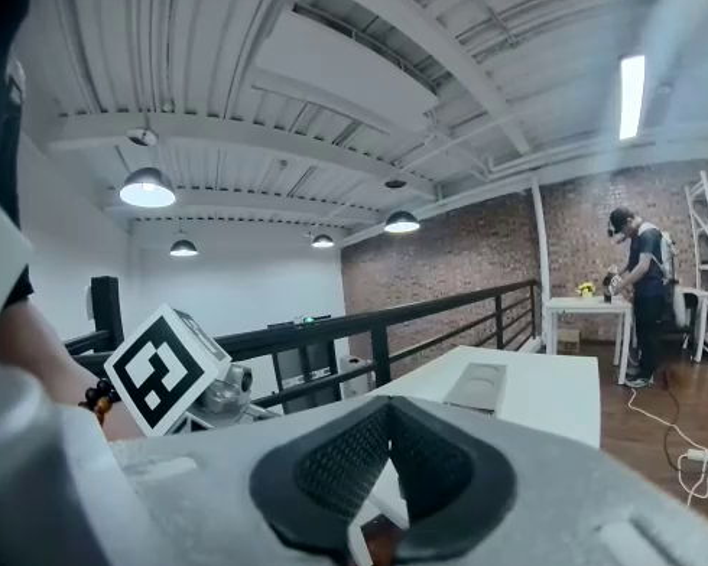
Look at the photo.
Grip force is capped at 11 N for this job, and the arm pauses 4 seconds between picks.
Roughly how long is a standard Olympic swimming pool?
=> 50 metres
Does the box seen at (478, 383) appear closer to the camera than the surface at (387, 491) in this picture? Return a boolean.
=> False
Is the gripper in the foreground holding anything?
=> No, it doesn't appear to be holding anything.
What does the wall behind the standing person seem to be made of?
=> Brick
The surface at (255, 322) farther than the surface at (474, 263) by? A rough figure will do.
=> Approx. 1.7 m.
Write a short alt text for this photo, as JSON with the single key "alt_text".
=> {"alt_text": "Wide-angle view from a gripper in a loft-like room with hanging lamps, white tables and a person standing at work"}
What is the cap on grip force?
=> 11 N
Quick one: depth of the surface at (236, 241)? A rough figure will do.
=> Approx. 4.5 m.
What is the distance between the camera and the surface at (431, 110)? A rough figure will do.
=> Approx. 1.6 m.
